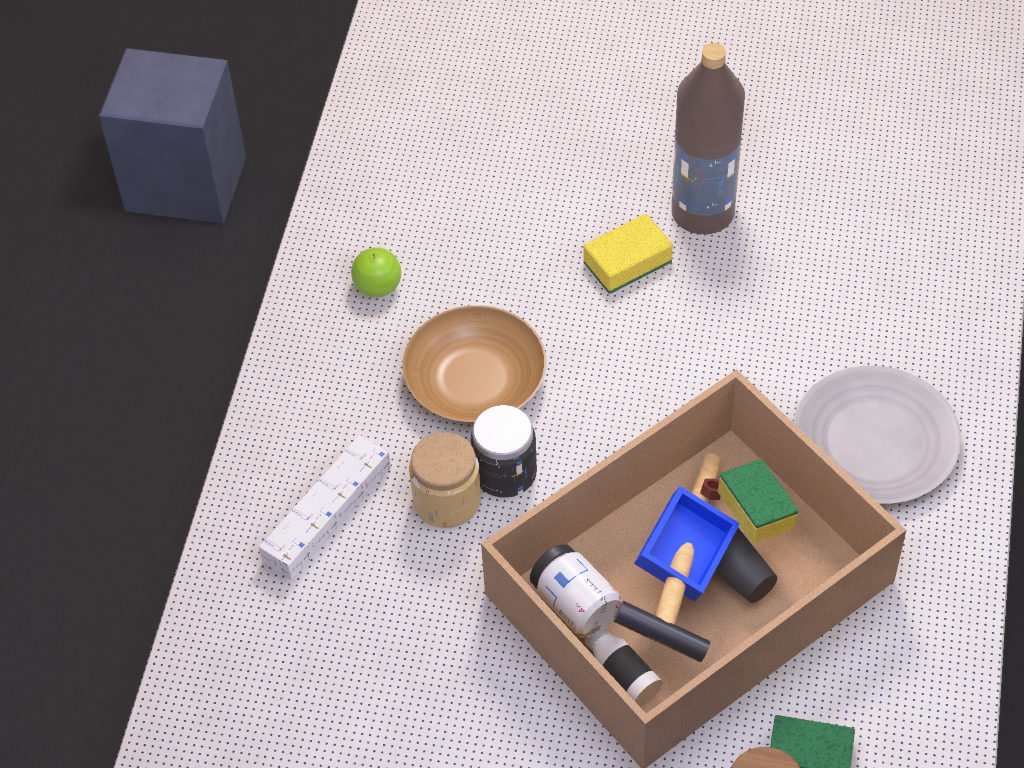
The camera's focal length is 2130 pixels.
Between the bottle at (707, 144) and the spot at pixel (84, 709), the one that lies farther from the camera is the spot at pixel (84, 709).
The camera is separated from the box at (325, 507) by 264 cm.
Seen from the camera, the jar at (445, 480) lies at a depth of 258 cm.
